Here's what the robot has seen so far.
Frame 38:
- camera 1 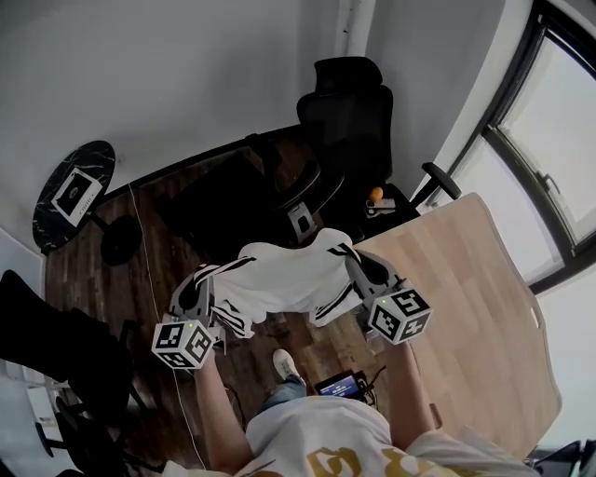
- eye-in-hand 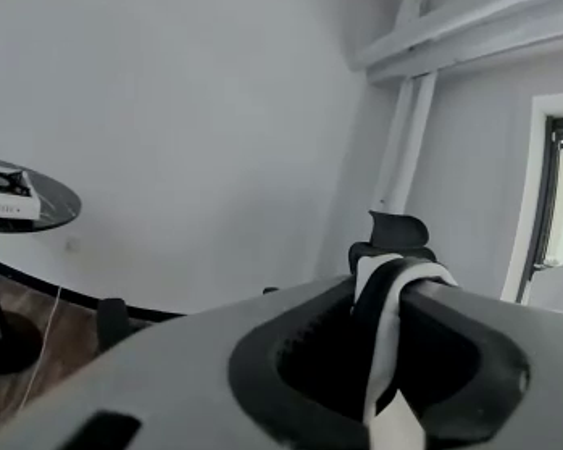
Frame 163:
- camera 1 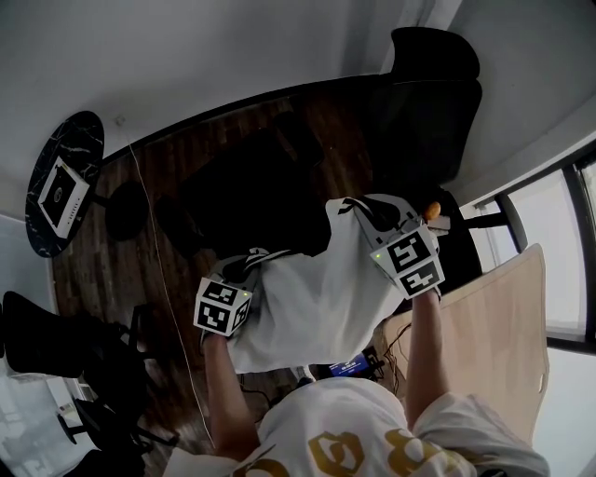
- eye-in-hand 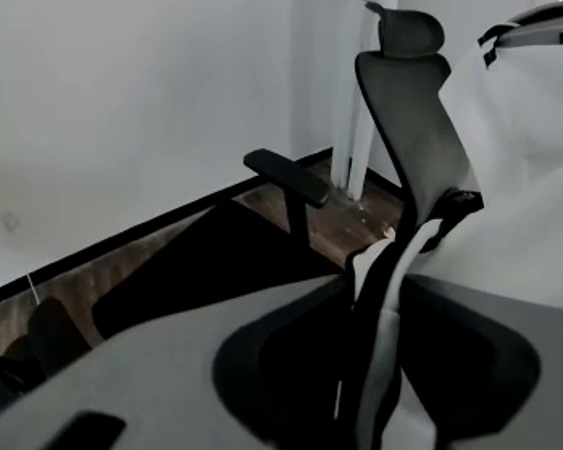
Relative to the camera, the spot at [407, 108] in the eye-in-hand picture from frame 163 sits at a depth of 55 cm.
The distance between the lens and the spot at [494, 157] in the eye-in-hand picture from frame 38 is 90 cm.
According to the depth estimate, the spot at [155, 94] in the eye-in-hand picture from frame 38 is 127 cm from the camera.
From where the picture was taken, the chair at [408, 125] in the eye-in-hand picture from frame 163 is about 56 cm away.
